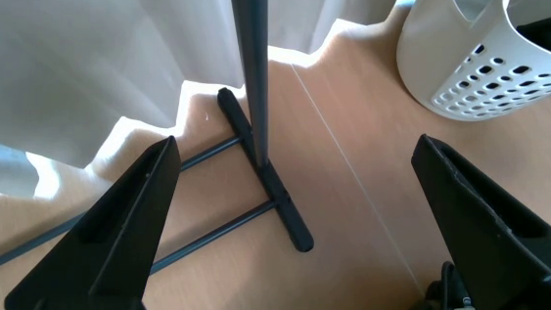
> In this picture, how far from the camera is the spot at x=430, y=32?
61.0cm, roughly.
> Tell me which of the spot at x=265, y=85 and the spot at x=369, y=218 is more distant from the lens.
My answer is the spot at x=369, y=218.
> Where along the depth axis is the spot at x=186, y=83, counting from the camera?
Looks like 75.8cm.
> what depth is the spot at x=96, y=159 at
Somewhere near 73.5cm.
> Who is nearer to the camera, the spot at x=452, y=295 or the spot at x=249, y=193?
I'd say the spot at x=452, y=295.
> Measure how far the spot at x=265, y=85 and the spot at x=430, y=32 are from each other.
Estimated: 45.1cm.
